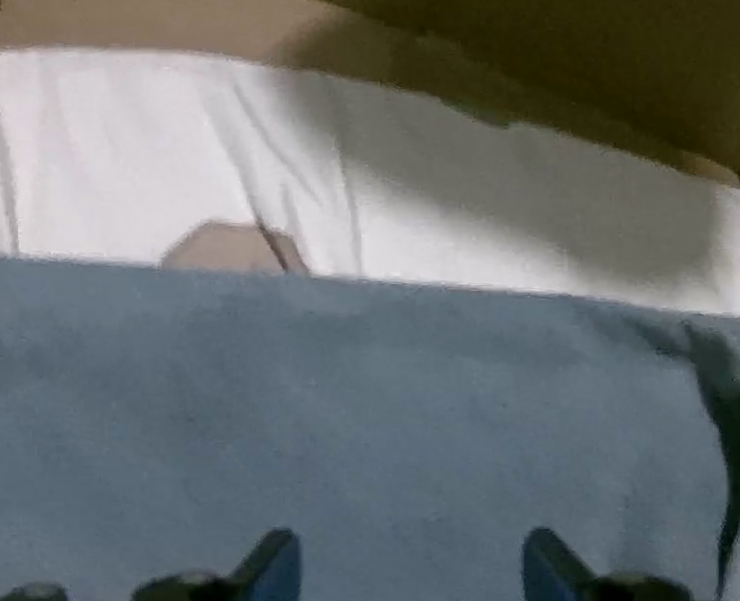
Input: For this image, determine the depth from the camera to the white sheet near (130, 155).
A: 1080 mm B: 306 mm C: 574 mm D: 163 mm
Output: B
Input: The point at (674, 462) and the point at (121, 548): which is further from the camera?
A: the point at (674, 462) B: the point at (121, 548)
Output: A
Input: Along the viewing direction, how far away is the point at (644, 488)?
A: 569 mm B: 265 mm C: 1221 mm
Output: B
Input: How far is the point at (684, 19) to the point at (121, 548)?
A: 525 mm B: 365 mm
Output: B
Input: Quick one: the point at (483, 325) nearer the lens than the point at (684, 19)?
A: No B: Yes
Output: B
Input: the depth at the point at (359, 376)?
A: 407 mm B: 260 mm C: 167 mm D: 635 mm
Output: B
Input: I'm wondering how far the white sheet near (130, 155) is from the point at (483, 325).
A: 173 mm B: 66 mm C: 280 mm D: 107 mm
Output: A
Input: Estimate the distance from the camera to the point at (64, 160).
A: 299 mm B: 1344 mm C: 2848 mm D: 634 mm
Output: A
